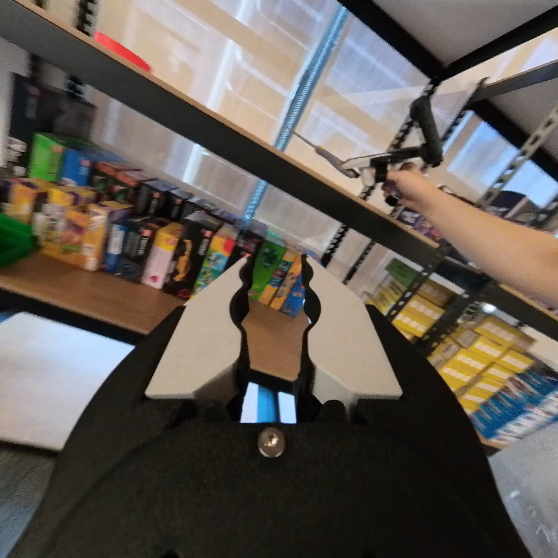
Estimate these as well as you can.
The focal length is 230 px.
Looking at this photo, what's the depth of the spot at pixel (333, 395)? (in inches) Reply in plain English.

2.7in or so.

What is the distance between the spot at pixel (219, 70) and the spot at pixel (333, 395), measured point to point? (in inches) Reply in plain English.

Roughly 45.6in.

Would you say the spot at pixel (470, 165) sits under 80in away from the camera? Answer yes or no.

yes

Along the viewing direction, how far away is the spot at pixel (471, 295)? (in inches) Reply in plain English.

About 24.6in.

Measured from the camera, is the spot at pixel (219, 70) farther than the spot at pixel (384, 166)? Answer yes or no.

yes

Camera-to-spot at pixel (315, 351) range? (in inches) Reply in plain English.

3.0in.

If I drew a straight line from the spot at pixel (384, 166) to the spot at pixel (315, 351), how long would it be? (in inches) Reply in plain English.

Approximately 20.5in.

